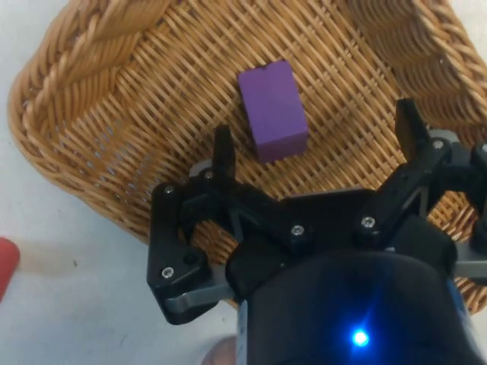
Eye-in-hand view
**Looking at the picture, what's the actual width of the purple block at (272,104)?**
approximately 3.0 centimetres

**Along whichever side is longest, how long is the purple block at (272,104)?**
approximately 5.4 centimetres

